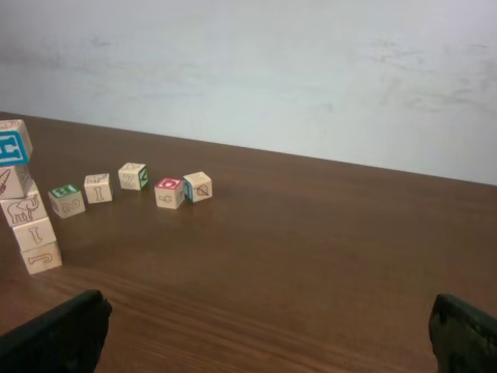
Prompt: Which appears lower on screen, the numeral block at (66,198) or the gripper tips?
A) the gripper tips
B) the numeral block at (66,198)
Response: A) the gripper tips

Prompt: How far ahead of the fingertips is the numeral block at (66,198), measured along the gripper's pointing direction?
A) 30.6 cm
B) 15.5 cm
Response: A) 30.6 cm

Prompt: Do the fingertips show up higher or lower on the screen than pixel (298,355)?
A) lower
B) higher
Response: B) higher

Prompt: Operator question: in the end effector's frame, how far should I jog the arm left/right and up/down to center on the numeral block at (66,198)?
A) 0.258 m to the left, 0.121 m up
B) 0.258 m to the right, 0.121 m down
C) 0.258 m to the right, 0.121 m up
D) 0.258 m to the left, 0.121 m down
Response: D) 0.258 m to the left, 0.121 m down

